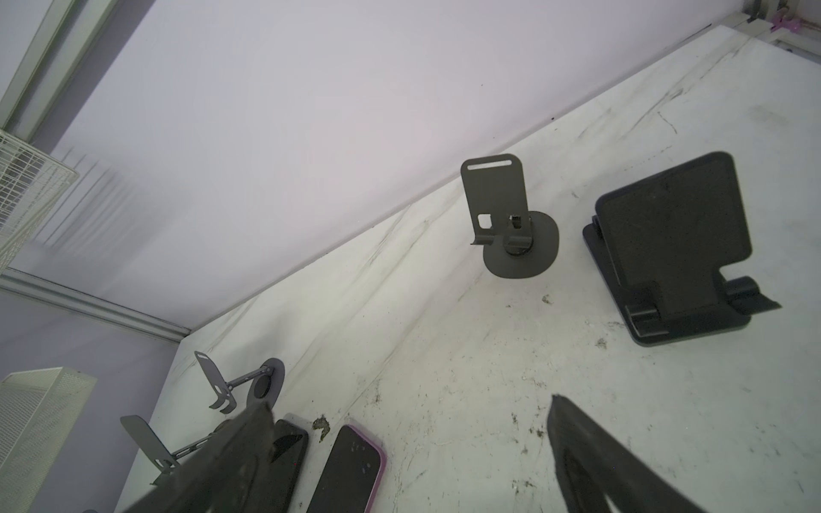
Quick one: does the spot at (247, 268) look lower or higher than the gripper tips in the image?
higher
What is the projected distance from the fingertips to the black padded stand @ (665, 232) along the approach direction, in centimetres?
about 10.3 centimetres
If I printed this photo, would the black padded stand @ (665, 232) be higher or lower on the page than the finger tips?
higher
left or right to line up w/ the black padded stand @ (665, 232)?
right
